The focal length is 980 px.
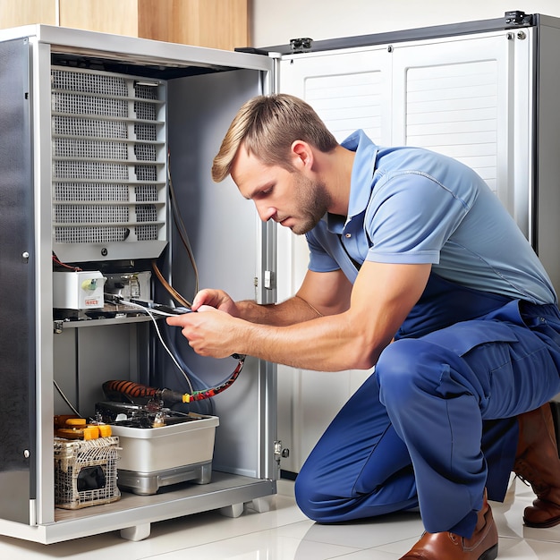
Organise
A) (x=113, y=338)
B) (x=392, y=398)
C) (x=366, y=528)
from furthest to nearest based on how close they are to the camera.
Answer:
(x=113, y=338) → (x=366, y=528) → (x=392, y=398)

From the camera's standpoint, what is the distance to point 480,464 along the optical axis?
2.01 meters

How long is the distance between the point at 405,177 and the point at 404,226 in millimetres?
127

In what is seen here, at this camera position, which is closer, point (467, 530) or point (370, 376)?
point (467, 530)

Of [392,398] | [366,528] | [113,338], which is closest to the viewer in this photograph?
[392,398]

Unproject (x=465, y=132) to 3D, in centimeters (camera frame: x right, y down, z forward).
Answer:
(47, -37, 247)

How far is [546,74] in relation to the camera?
239 cm

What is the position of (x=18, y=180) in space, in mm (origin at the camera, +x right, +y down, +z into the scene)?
(-571, -218, 2145)

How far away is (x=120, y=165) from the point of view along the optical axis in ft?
8.54

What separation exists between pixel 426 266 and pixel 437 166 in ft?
0.77

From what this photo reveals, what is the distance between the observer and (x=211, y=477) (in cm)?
267

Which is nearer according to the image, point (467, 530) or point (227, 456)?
point (467, 530)

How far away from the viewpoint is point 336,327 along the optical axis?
2053 millimetres

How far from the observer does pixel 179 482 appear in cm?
255

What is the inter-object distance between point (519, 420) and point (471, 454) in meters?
0.42

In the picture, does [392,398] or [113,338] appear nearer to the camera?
[392,398]

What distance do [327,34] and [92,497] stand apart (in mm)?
1725

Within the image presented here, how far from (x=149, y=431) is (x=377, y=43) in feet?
3.80

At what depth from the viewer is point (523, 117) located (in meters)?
2.38

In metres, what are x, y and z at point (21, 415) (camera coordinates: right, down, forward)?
(-0.57, 0.30, 2.16)

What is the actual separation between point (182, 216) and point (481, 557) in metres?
1.29

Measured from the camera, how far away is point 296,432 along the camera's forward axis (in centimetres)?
282

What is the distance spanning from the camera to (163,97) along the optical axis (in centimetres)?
271
